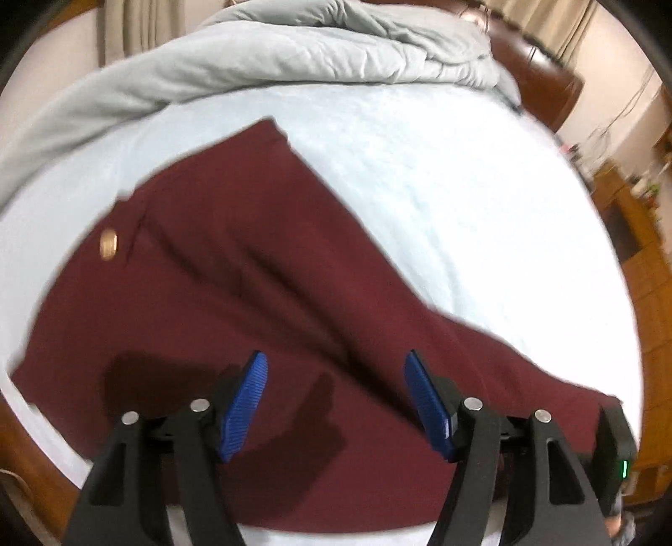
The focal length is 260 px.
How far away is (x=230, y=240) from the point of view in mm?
186

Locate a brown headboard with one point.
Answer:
(542, 84)

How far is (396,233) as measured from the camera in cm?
26.7

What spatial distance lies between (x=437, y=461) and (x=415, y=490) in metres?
0.031

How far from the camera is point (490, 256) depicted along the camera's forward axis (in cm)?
30.0

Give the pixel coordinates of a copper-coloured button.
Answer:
[108,244]

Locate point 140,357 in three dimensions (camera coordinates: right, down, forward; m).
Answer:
(-0.133, 0.047, 0.137)

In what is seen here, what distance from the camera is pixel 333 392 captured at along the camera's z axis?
175 mm

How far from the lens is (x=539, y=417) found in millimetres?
60

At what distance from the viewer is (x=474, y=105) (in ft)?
2.114

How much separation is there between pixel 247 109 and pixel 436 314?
0.382 metres

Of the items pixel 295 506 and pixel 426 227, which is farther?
pixel 426 227

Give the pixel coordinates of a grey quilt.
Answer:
(294,55)

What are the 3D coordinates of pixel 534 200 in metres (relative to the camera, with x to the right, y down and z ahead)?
(0.471, -0.207, 0.444)

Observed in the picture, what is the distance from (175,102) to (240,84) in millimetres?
120

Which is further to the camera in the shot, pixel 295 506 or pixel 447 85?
pixel 447 85

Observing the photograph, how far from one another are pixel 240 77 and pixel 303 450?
51.7 cm

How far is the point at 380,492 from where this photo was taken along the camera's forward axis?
0.149 m

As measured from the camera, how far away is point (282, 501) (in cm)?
13.0

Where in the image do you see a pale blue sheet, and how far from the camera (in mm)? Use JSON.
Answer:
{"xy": [441, 177], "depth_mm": 350}

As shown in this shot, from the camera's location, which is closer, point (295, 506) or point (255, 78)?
point (295, 506)
